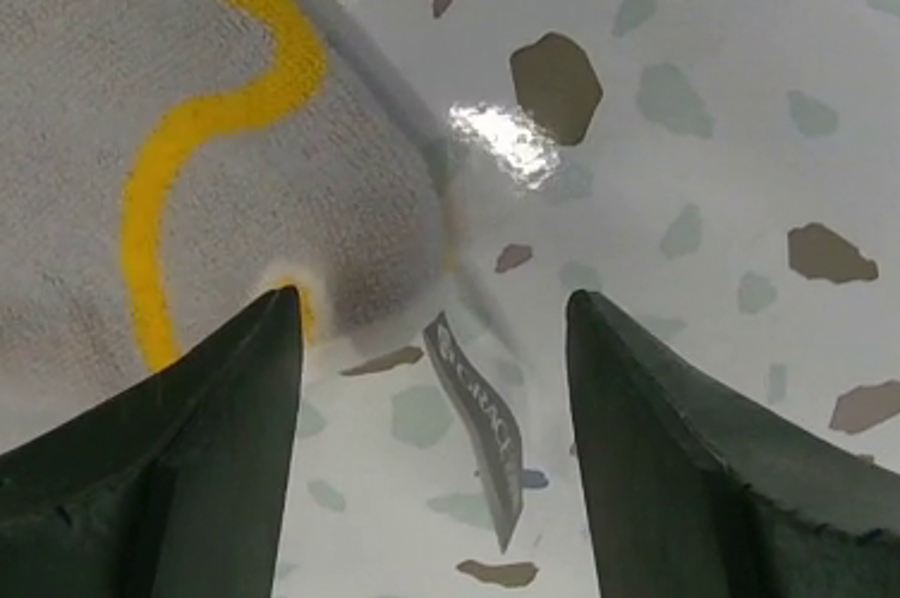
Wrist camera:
State the distance between the gripper fingertips and the grey label tag located at [494, 426].
Approx. 6.6 cm
